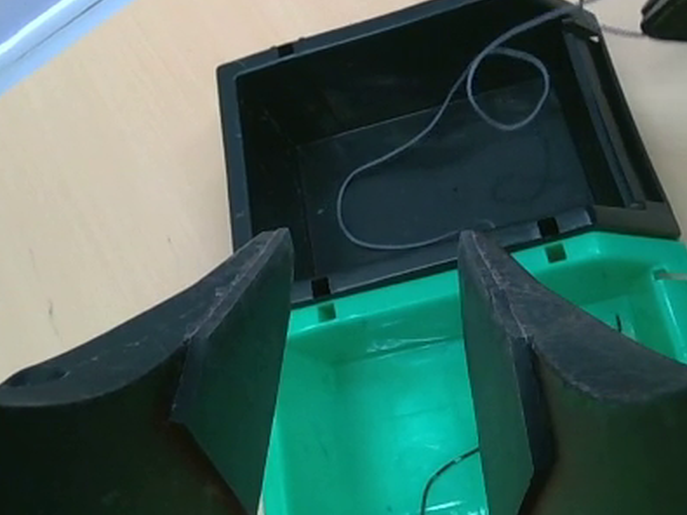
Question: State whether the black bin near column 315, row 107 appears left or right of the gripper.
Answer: Left.

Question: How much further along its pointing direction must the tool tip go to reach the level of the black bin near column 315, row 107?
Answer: Approx. 16.0 cm.

